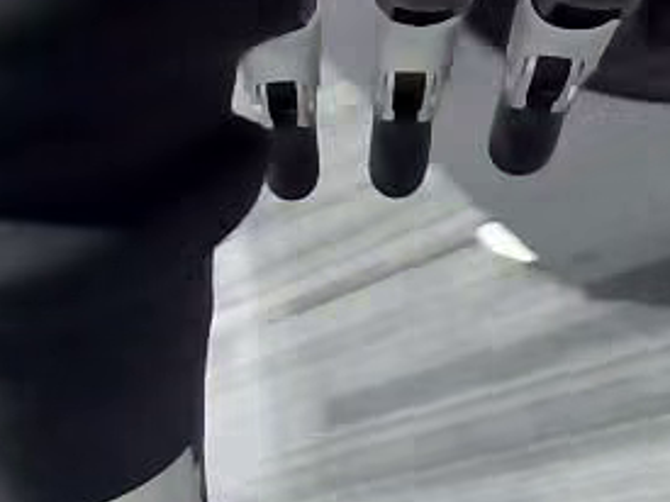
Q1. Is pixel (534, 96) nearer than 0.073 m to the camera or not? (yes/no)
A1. no

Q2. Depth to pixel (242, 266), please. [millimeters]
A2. 784

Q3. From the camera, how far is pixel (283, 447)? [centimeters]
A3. 68.4

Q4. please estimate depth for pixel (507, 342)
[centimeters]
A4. 60.6

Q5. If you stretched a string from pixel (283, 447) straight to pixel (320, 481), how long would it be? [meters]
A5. 0.054

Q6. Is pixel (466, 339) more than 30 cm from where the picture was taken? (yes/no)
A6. yes

